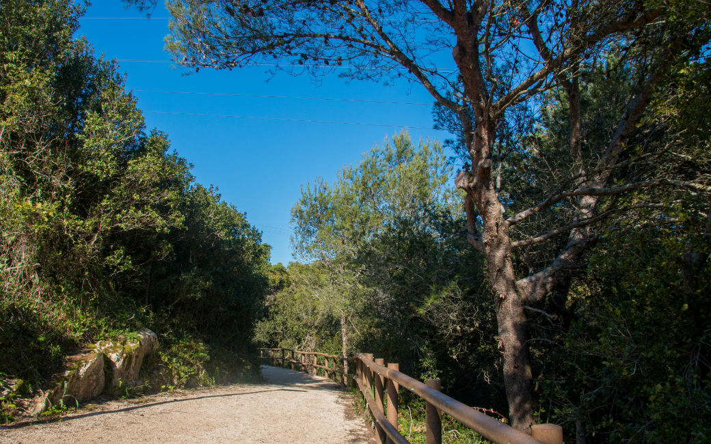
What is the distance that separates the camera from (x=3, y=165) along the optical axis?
6.53 metres

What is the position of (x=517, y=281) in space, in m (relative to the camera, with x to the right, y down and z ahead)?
(2.47, 0.90, 6.52)

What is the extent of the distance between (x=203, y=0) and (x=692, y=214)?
730 cm

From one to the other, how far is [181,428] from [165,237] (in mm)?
5684

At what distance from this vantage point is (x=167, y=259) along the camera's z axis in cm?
986

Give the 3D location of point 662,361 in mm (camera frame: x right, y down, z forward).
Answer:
(2844, 1290, 3971)

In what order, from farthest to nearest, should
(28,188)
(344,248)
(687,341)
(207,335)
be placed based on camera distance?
(344,248)
(207,335)
(28,188)
(687,341)

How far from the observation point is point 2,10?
741 cm

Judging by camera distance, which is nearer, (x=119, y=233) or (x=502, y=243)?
(x=502, y=243)

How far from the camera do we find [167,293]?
33.0ft

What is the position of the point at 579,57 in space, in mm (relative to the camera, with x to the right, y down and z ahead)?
(2981, -2189, 5699)

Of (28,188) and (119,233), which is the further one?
(119,233)

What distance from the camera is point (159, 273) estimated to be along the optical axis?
975 cm

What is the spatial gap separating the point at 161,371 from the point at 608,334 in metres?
7.43

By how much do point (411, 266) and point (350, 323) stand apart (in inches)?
354

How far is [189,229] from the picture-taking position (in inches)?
422

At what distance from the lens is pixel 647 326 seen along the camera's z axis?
4.18 meters

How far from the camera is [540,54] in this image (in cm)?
657

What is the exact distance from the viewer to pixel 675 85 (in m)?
4.57

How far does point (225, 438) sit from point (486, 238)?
4349 mm

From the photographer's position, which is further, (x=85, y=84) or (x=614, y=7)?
(x=85, y=84)

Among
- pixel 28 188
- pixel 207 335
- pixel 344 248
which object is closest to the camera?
pixel 28 188

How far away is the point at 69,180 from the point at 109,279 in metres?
1.91
